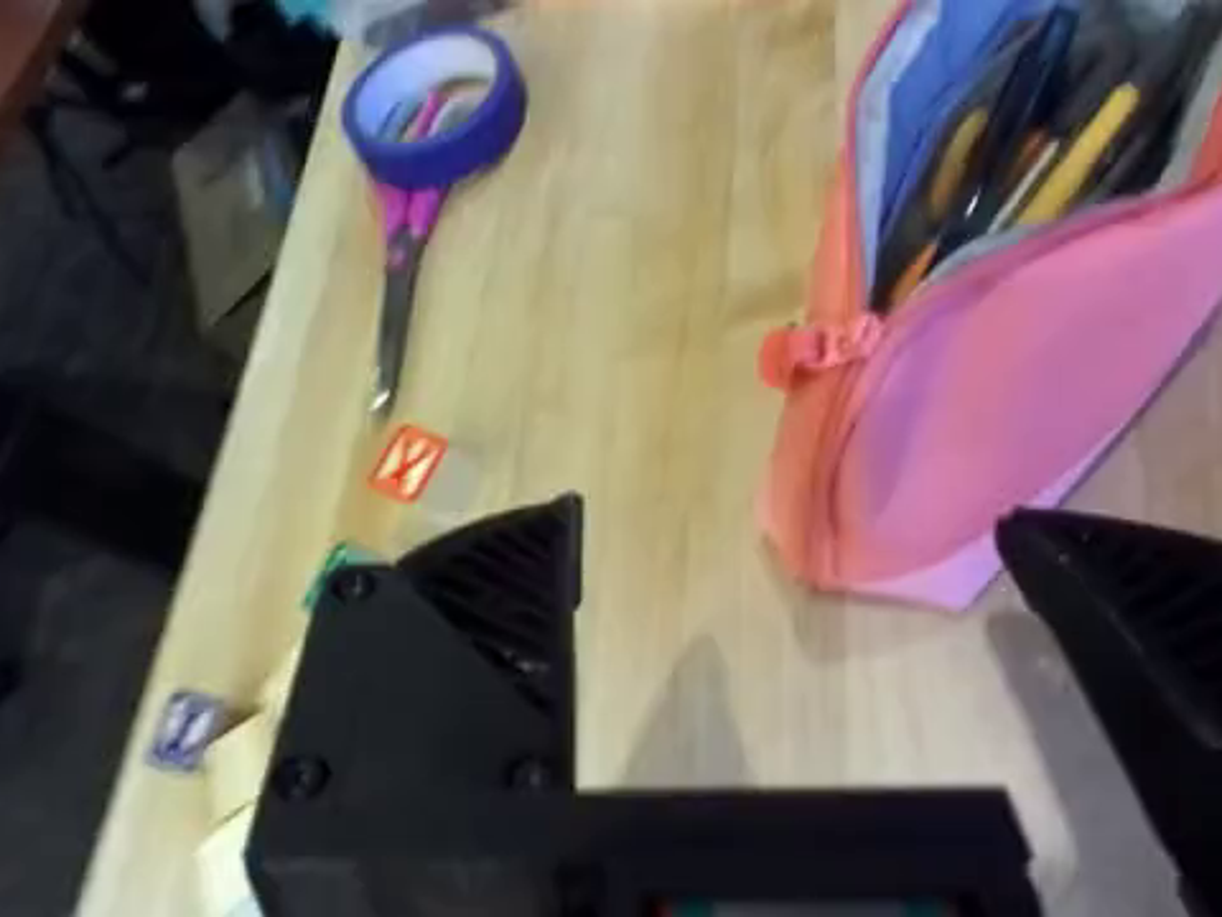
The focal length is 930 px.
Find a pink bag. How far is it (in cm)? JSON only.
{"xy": [966, 398], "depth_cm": 25.9}
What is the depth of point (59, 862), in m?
1.602
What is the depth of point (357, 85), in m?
0.507
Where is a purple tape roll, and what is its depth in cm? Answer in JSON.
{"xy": [451, 54], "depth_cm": 51.3}
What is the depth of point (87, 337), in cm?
231.5
